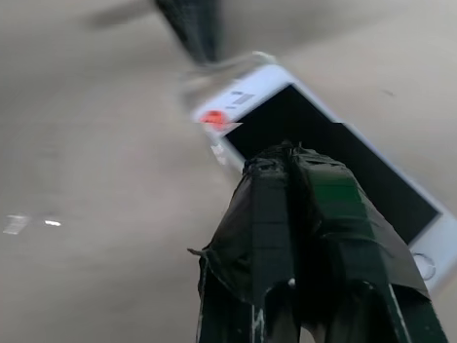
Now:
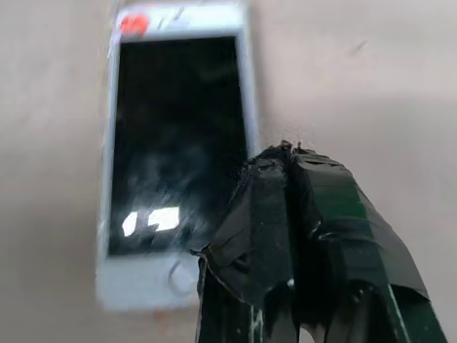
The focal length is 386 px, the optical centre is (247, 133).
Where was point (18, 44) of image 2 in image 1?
[138, 166]
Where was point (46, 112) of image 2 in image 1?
[193, 216]
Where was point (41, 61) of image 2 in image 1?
[166, 174]
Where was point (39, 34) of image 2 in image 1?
[153, 151]
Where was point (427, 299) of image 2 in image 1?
on the gripper
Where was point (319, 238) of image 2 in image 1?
on the gripper
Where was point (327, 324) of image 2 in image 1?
on the gripper
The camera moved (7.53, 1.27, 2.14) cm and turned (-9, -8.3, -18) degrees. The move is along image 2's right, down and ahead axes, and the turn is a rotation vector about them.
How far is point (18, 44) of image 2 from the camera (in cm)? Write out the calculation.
In image 1: (138, 166)
Lens distortion: small
Without the rotation = (138, 166) rotated by (9, 8.3, 18) degrees = (200, 80)
Shift in x = 200 − 18 = 182 px
Pixels from centre = 200 − 247 = -47 px
Depth = (focal length × move right − pixels from centre × move ahead) ÷ shift = (386 × 7.53 − (-47) × 2.14) ÷ 182 = (2906.58 − (-100.58)) ÷ 182 = 3007.16 ÷ 182 = 16.5 cm
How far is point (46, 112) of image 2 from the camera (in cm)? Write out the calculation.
In image 1: (193, 216)
Lens distortion: small
Without the rotation = (193, 216) rotated by (9, 8.3, 18) degrees = (236, 143)
Shift in x = 236 − 46 = 190 px
Pixels from centre = 236 − 247 = -11 px
Depth = (focal length × move right − pixels from centre × move ahead) ÷ shift = (386 × 7.53 − (-11) × 2.14) ÷ 190 = (2906.58 − (-23.54)) ÷ 190 = 2930.12 ÷ 190 = 15.4 cm
